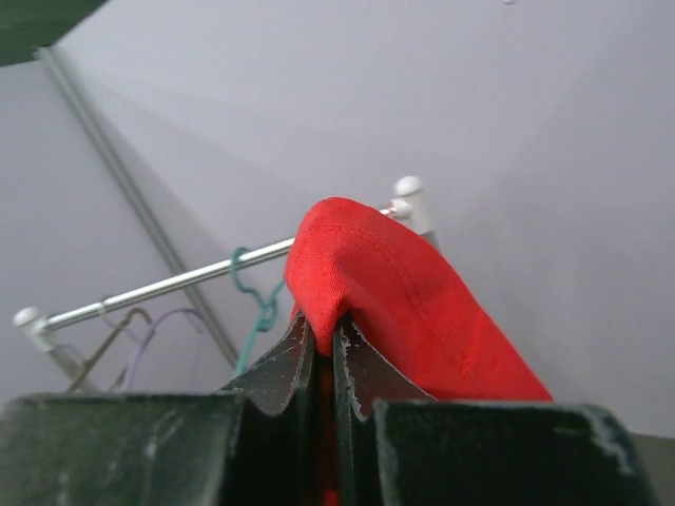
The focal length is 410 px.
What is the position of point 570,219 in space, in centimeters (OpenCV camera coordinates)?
(32.2, -5.1, 56.7)

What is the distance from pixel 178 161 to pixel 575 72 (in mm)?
707

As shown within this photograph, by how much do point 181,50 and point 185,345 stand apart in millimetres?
678

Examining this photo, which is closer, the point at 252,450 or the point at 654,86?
the point at 252,450

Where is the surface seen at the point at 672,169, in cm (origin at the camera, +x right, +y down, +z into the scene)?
(39.8, -10.4, 48.5)

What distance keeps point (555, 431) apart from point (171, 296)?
1.07 meters

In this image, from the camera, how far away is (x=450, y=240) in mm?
668

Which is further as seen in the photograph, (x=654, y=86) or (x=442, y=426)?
(x=654, y=86)

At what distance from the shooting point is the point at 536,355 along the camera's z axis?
28.04 inches

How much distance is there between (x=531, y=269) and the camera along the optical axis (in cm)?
63.1

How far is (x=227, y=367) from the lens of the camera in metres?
1.14

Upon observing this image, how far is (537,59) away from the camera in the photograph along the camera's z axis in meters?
0.49

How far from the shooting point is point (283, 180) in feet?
2.47

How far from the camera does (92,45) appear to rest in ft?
2.57

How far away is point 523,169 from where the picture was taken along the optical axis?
1.837ft

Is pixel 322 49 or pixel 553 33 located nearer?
pixel 553 33

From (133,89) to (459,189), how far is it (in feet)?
2.12
